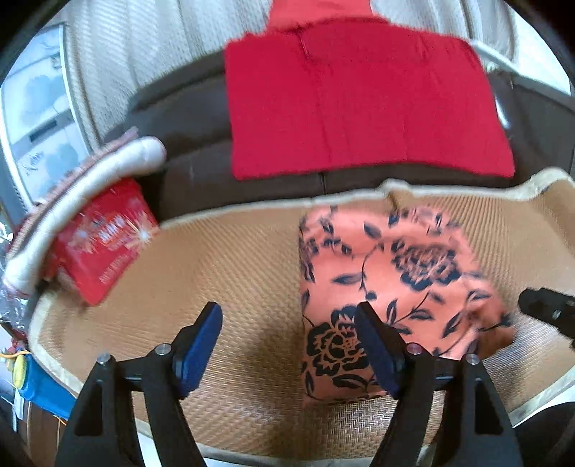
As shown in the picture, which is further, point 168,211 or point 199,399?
point 168,211

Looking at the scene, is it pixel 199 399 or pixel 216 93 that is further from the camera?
pixel 216 93

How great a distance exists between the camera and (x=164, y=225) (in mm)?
564

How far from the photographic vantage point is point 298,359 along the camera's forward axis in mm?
227

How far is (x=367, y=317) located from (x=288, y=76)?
0.62m

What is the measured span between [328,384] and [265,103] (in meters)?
0.61

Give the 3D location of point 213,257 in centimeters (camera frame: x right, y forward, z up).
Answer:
(-13.2, 38.4, -2.0)

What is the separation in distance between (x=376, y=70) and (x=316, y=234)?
0.51 m

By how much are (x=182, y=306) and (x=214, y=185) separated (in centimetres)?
35.3

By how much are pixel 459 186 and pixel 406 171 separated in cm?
17.3

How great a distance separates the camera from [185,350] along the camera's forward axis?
0.07 metres

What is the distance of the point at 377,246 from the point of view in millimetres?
263

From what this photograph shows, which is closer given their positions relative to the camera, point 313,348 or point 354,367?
point 354,367

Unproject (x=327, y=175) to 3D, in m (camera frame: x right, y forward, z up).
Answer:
(0.102, 0.525, 0.178)

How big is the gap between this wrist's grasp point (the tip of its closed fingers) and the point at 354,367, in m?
0.10

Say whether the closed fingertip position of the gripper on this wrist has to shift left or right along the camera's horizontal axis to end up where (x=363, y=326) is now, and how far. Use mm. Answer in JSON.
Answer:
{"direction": "right", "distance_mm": 37}

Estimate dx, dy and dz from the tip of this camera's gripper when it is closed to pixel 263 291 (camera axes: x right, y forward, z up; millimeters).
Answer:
(-32, 178, -30)

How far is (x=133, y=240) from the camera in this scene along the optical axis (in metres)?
0.46

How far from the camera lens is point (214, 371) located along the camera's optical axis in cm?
22.8

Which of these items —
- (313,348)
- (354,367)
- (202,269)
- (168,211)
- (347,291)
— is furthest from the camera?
(168,211)

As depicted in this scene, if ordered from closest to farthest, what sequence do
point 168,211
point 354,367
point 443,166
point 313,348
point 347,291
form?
1. point 354,367
2. point 313,348
3. point 347,291
4. point 443,166
5. point 168,211

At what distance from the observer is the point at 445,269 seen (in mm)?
193

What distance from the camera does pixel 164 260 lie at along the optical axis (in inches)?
16.13

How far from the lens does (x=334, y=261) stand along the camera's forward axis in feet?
0.88

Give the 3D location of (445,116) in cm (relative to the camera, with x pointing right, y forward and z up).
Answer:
(43.8, 40.6, 35.8)

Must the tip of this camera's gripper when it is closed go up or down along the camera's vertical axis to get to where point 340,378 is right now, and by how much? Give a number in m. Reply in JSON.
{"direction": "down", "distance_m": 0.078}

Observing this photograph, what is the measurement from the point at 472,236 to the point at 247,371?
1.370 feet
